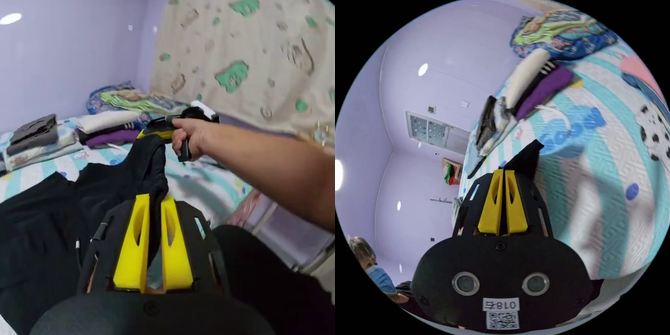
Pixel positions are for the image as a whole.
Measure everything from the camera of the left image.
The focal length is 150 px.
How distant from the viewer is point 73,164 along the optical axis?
637 millimetres

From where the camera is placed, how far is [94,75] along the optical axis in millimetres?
1621

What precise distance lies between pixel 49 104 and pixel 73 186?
170.2 centimetres

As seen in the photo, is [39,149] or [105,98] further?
[105,98]

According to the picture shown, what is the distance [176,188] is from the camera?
587 mm

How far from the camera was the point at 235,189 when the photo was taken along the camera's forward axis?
26.86 inches

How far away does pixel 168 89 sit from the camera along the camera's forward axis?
62.30 inches

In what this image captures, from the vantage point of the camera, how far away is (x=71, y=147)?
732 mm

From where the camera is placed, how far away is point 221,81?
110.1cm

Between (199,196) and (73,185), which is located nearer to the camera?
(73,185)

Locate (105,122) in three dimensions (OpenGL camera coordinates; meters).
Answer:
(-0.380, 0.293, -0.861)

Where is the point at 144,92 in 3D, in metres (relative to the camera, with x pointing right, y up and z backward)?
(-0.298, 1.041, -1.882)

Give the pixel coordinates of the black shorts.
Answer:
(40,232)

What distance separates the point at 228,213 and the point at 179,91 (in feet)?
4.392

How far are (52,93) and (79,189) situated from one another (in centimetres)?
175.5

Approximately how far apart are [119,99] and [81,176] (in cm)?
125.5

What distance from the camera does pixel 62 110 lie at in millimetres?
1517

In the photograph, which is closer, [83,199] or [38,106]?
[83,199]
